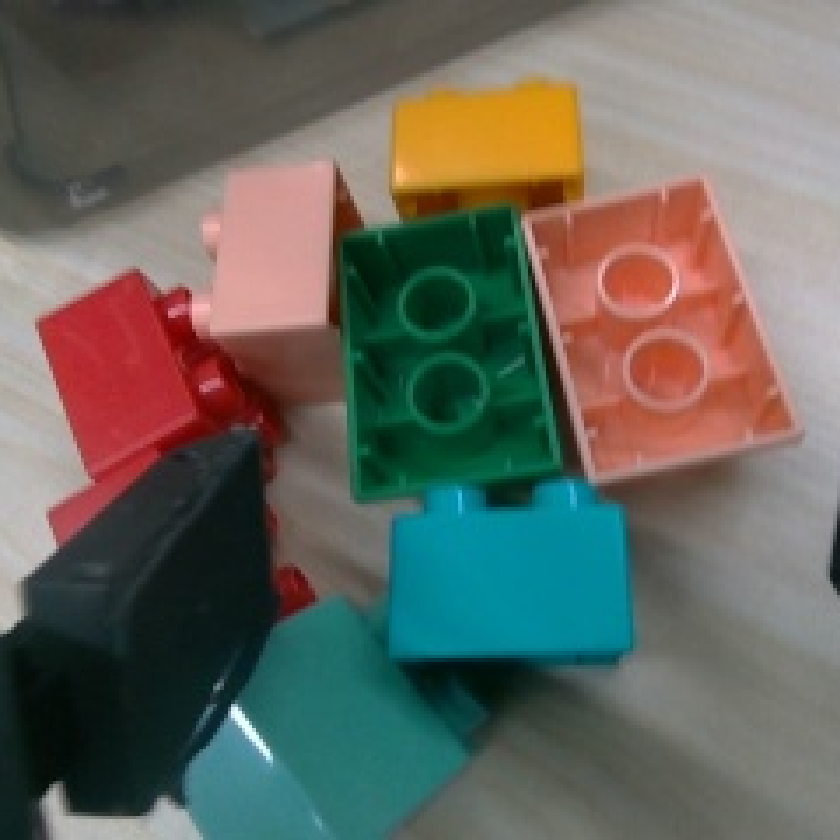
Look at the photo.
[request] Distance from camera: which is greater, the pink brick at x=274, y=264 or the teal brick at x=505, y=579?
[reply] I think the pink brick.
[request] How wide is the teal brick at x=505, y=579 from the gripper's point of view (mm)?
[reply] Around 19 millimeters across.
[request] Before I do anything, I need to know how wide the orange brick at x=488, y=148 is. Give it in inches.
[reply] Just about 0.8 inches.
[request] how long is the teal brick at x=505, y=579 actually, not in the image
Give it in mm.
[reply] I make the teal brick at x=505, y=579 about 32 millimeters.
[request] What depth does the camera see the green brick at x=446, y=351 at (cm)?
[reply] I'd say 12.5 centimeters.
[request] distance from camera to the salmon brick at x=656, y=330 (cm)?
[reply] It's about 12.3 centimeters away.
